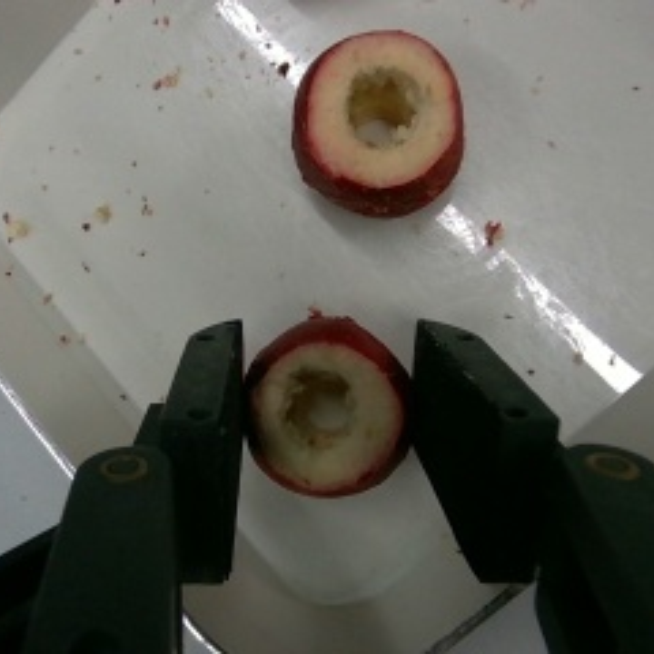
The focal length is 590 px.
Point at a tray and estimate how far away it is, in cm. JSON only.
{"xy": [107, 216], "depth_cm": 12.9}
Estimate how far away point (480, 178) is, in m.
0.11
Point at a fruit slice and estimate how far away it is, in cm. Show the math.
Pixel: (377, 140)
Edges: (295, 123), (461, 123)
Size in pixels = 461 - 295 = 166 px
Physical size: about 2.7 cm
Depth = focal length * physical size / size in pixels = 590 * 2.7 / 166 = 9.6 cm
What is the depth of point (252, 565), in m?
0.12
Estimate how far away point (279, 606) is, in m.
0.12
